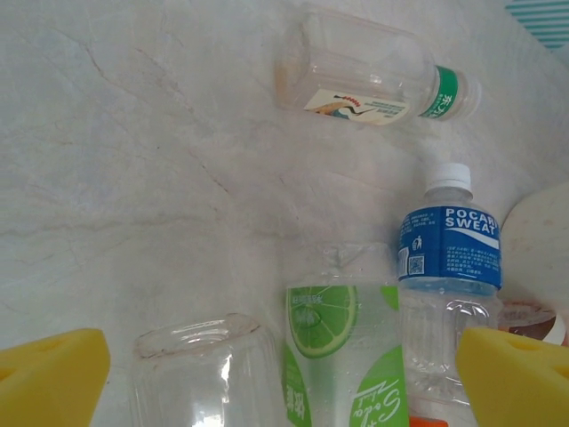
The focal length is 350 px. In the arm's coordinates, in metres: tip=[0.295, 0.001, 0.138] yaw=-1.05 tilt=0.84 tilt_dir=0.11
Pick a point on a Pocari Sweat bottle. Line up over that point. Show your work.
Pocari Sweat bottle: at (449, 268)
Going straight down, the gripper lands at: (195, 333)
Gap right in the image ~ 0.138 m
Gap up in the image ~ 0.036 m
Image right, in the arm's axes = (cos(yaw), sin(yaw)) = (cos(-1.05), sin(-1.05)) = (0.498, -0.867)
Image up, in the arm's axes = (-sin(yaw), cos(yaw)) = (0.867, 0.498)
Move = gap right * image right + gap up * image up = 0.138 * (0.498, -0.867) + 0.036 * (0.867, 0.498) = (0.100, -0.102) m
Target = tip + move = (0.295, 0.001) + (0.100, -0.102) = (0.395, -0.101) m
Length of the move = sqrt(0.100**2 + (-0.102)**2) = 0.143 m
Lined up already (within 0.02 m)? 0.143 >= 0.02, so no
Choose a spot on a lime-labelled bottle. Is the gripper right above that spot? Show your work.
Lime-labelled bottle: at (342, 355)
Going straight down, the gripper lands at: (195, 333)
Gap right in the image ~ 0.061 m
Gap up in the image ~ -0.010 m
Image right, in the arm's axes = (cos(yaw), sin(yaw)) = (cos(-1.05), sin(-1.05)) = (0.498, -0.867)
Image up, in the arm's axes = (-sin(yaw), cos(yaw)) = (0.867, 0.498)
Move = gap right * image right + gap up * image up = 0.061 * (0.498, -0.867) + (-0.010) * (0.867, 0.498) = (0.022, -0.058) m
Target = tip + move = (0.295, 0.001) + (0.022, -0.058) = (0.317, -0.057) m
Length of the move = sqrt(0.022**2 + (-0.058)**2) = 0.062 m
Lined up (within 0.02 m)? 0.062 >= 0.02, so no
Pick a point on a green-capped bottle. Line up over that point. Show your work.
Green-capped bottle: at (373, 80)
Going straight down, the gripper lands at: (195, 333)
Gap right in the image ~ 0.097 m
Gap up in the image ~ 0.159 m
Image right, in the arm's axes = (cos(yaw), sin(yaw)) = (cos(-1.05), sin(-1.05)) = (0.498, -0.867)
Image up, in the arm's axes = (-sin(yaw), cos(yaw)) = (0.867, 0.498)
Move = gap right * image right + gap up * image up = 0.097 * (0.498, -0.867) + 0.159 * (0.867, 0.498) = (0.186, -0.005) m
Target = tip + move = (0.295, 0.001) + (0.186, -0.005) = (0.481, -0.004) m
Length of the move = sqrt(0.186**2 + (-0.005)**2) = 0.186 m
Lined up already (within 0.02 m)? 0.186 >= 0.02, so no
